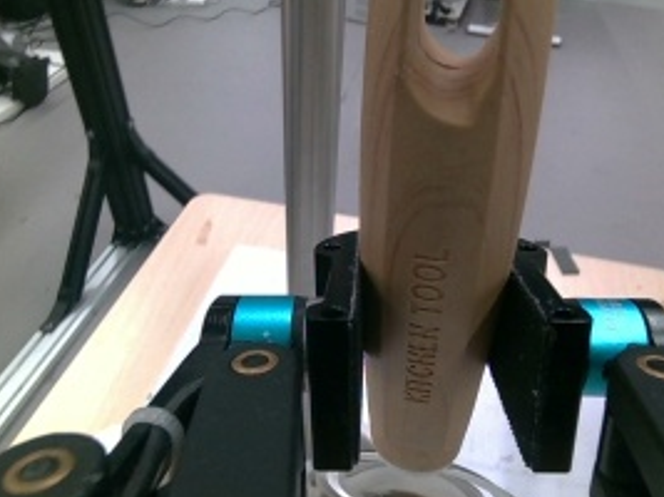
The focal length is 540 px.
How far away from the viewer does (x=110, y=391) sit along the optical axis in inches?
18.31

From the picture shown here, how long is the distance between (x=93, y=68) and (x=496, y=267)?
4.098 ft

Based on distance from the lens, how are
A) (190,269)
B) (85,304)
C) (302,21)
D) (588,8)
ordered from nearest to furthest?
(302,21) → (190,269) → (85,304) → (588,8)

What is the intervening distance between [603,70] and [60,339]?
8.440 feet

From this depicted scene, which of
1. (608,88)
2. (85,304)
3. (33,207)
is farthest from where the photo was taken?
(608,88)

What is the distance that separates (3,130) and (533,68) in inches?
86.45

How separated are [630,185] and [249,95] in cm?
144.6

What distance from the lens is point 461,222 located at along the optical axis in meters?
0.08

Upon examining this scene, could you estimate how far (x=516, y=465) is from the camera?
40.9 cm

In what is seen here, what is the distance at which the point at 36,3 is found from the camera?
2.60 metres

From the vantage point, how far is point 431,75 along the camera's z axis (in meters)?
0.07

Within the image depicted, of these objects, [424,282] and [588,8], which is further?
[588,8]

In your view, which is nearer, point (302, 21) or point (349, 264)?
point (349, 264)

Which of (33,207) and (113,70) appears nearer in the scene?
(113,70)

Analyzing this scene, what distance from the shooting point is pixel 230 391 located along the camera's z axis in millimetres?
67

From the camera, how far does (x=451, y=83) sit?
0.07 meters

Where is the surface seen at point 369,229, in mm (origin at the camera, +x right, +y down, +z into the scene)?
(6, -3, 87)

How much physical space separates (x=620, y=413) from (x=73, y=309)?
55.29 inches

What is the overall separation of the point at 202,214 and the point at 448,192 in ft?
1.98

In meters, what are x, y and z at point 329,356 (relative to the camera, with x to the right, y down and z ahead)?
(0.000, 0.016, 0.081)

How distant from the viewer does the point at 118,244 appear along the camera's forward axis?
1.48 meters

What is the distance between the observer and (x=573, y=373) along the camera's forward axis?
75mm

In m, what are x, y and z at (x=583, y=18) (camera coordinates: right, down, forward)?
(1.508, -1.382, 3.114)
